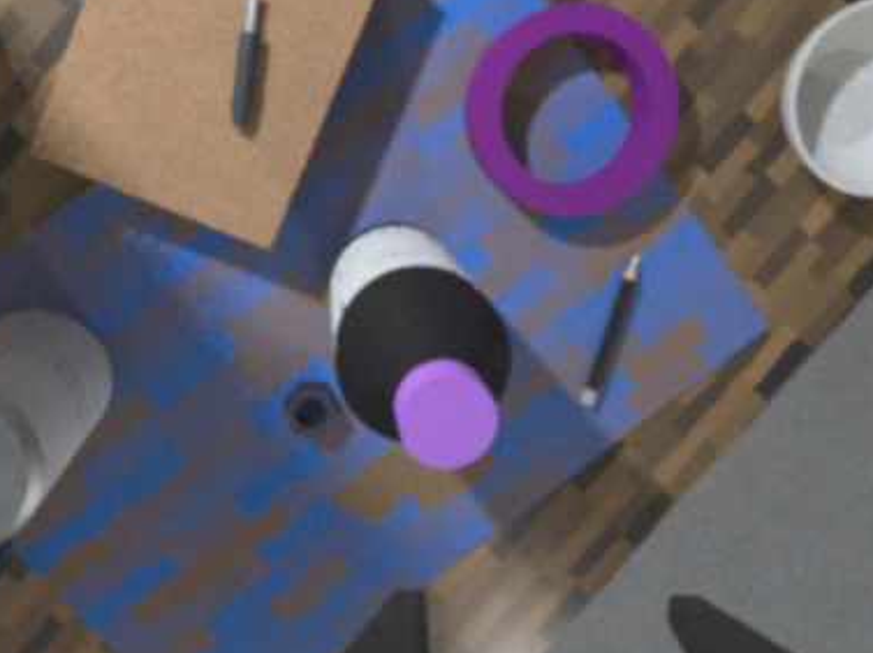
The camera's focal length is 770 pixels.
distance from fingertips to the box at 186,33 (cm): 29
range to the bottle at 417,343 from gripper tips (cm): 13
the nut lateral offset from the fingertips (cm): left 7
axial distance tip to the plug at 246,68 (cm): 22
